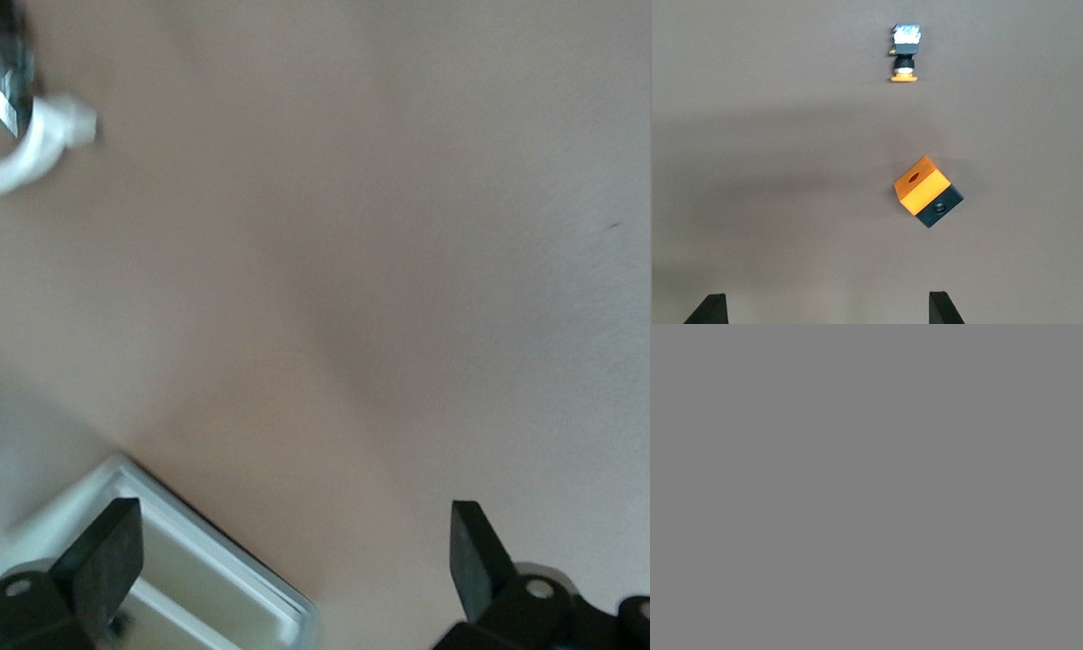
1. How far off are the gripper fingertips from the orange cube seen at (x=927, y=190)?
35.9 centimeters
